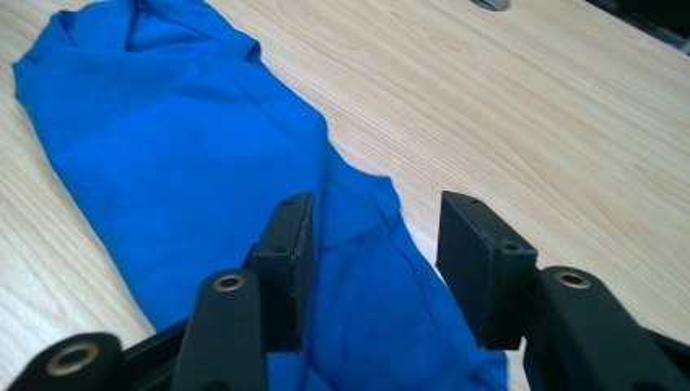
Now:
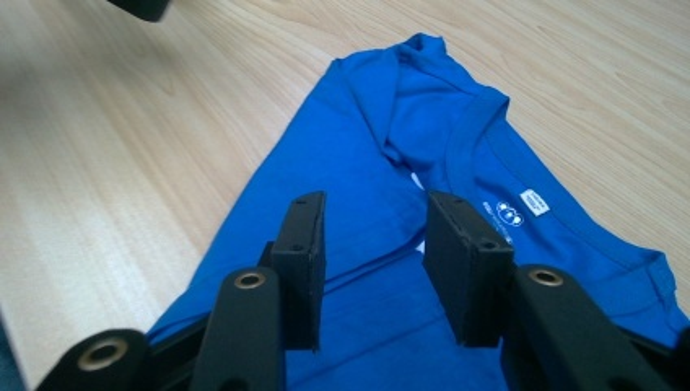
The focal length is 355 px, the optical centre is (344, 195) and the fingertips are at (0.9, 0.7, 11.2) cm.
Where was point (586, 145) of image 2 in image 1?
[352, 84]
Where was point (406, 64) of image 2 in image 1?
[145, 12]
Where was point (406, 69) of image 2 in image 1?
[145, 18]
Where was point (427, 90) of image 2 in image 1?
[171, 40]
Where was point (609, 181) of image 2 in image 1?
[370, 116]
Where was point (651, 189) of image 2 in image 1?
[408, 119]
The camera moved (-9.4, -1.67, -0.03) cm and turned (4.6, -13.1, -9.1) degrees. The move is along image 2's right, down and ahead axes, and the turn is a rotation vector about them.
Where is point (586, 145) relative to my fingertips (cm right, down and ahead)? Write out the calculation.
In image 1: (352, 84)
Lens distortion: small
With the camera's turn undone = (352, 84) rotated by (-4.6, 13.1, 9.1) degrees = (449, 120)
Shift in x = 449 - 586 = -137 px
Pixels from centre = 449 - 344 = 105 px
Depth = (focal length × move right - pixels from centre × move ahead) / shift = (355 × (-9.4) - 105 × (-0.03)) / (-137) = (-3337 - (-3.15)) / (-137) = -3333.85 / (-137) = 24.3 cm
Right of the camera ≈ 16.7 cm
Down from the camera ≈ -3.4 cm
From the fingertips = (right, down, depth) - fingertips = (16.7, -3.4, 24.3) - (0.9, 0.7, 11.2) = (15.8, -4.1, 13.1) cm
Would the fingertips close on that exact spot? no
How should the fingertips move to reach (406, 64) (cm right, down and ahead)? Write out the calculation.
In image 1: (145, 12)
Lens distortion: small
With the camera's turn undone = (145, 12) rotated by (-4.6, 13.1, 9.1) degrees = (270, 40)
Shift in x = 270 - 406 = -136 px
Pixels from centre = 270 - 344 = -74 px
Depth = (focal length × move right - pixels from centre × move ahead) / shift = (355 × (-9.4) - (-74) × (-0.03)) / (-136) = (-3337 - 2.22) / (-136) = -3339.22 / (-136) = 24.6 cm
Right of the camera = (x - centre x) × depth / focal length = (406 - 344) × 24.6 / 355 = 4.3 cm
Down from the camera = (y - centre y) × depth / focal length = (64 - 195) × 24.6 / 355 = -9.1 cm
From the fingertips = (right, down, depth) - fingertips = (4.3, -9.1, 24.6) - (0.9, 0.7, 11.2) = (3.4, -9.8, 13.4) cm
Would the fingertips close on that exact spot? no
